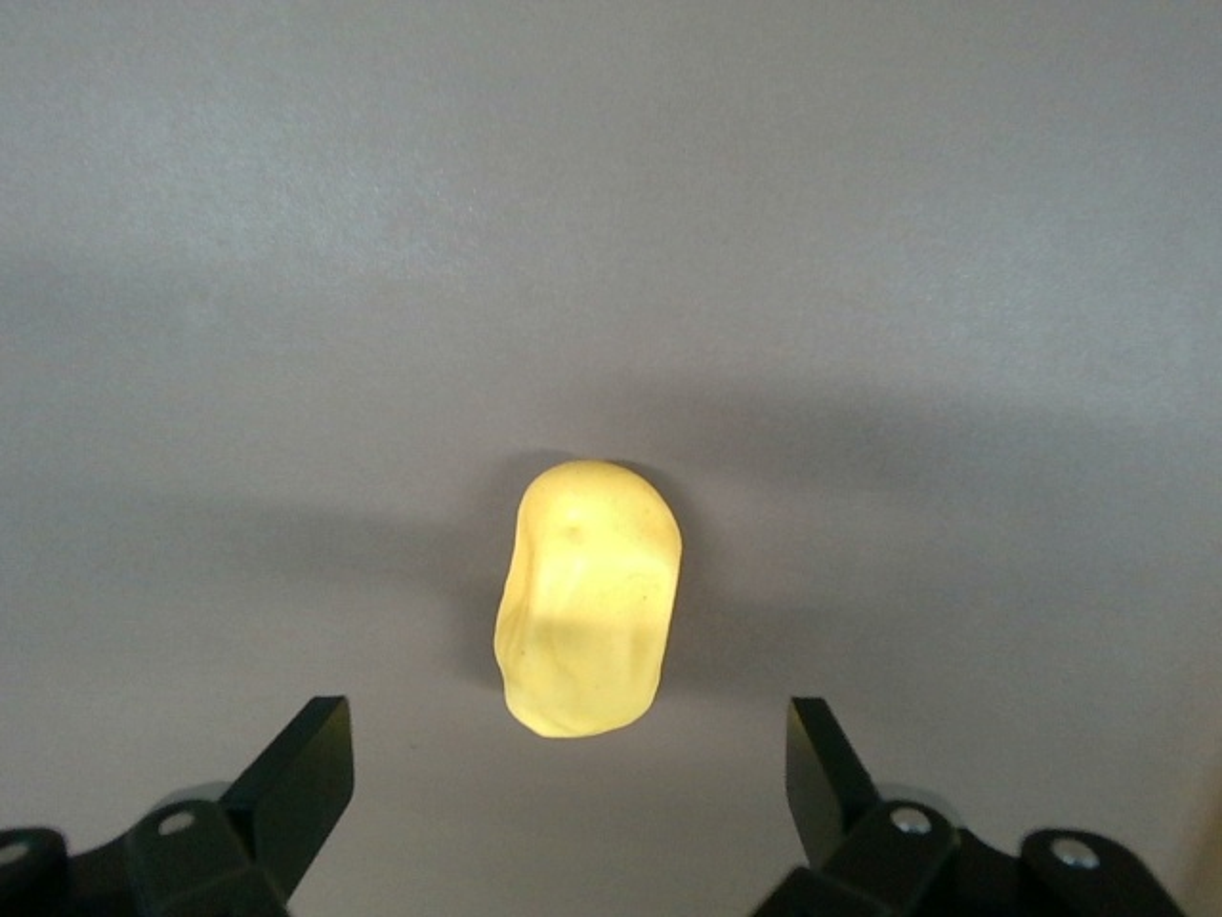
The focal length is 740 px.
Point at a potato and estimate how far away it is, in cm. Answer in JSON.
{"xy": [589, 597], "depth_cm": 22.7}
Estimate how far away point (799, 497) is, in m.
0.269
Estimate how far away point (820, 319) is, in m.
0.255
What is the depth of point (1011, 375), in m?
0.259
